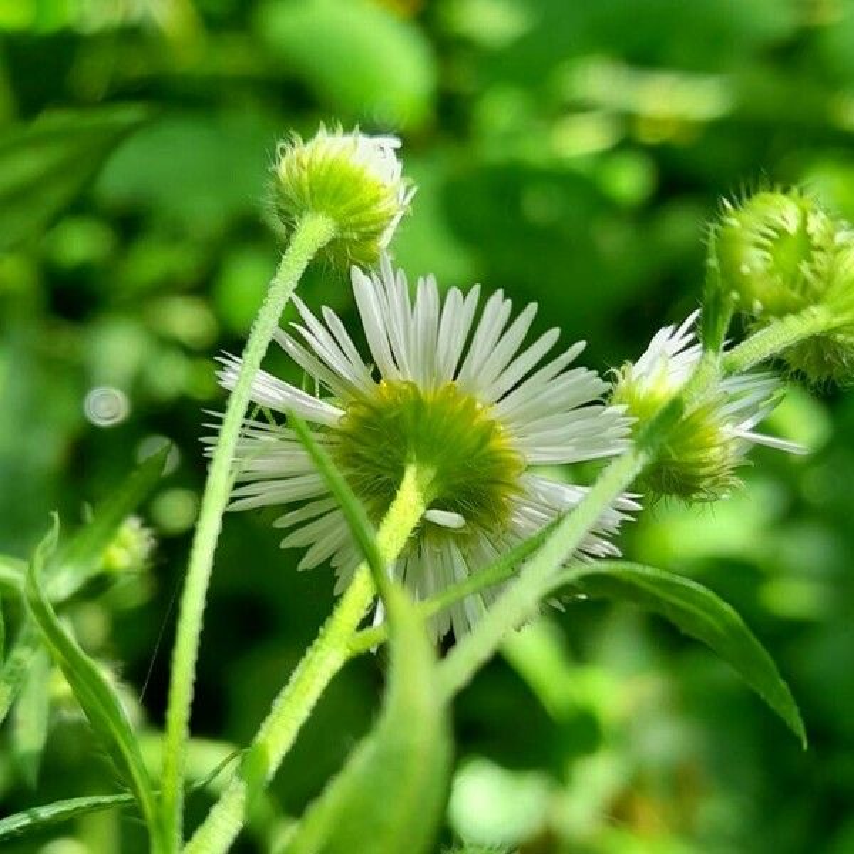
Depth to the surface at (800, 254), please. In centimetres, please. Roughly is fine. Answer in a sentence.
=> From the lens, the surface at (800, 254) is about 11 centimetres away.
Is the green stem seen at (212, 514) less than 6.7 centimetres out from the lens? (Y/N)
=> N
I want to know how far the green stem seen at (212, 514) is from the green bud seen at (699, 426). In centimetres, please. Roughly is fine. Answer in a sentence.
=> The 3D distance between the green stem seen at (212, 514) and the green bud seen at (699, 426) comes to 2 centimetres.
